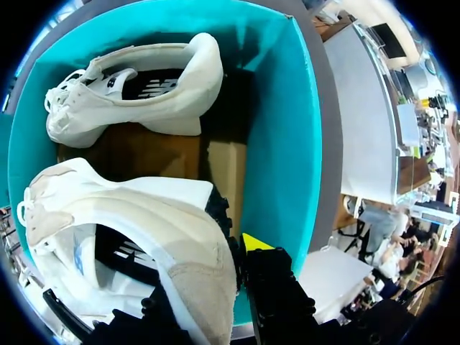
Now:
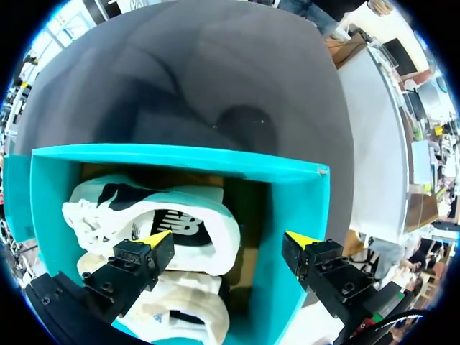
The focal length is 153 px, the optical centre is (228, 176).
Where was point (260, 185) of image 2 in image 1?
[245, 77]
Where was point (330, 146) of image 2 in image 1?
hidden
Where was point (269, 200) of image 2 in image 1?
[253, 86]
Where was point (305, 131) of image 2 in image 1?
hidden
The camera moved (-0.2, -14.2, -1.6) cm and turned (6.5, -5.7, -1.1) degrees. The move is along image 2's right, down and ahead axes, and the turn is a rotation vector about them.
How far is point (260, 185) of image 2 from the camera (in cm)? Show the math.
Same point in image 1: (245, 77)
Lens distortion: too large to triangulate
Estimated depth ≈ 23.3 cm
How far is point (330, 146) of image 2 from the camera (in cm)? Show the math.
Same point in image 1: hidden, so can't triangulate
Estimated depth ≈ 26.2 cm
